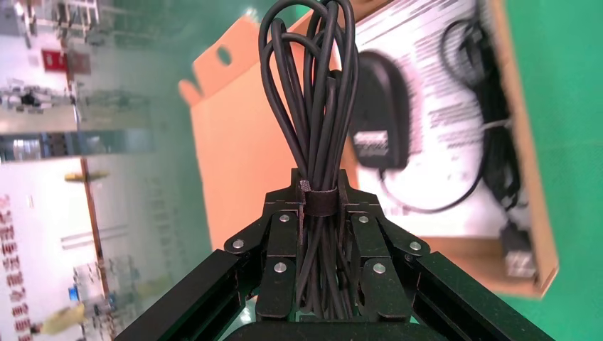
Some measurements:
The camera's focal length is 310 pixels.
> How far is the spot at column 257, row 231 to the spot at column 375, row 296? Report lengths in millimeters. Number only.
51
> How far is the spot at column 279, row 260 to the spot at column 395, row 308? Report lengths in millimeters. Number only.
37
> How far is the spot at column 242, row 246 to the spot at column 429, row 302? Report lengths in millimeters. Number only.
64
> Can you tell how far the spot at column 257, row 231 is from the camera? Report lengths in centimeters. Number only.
11.7
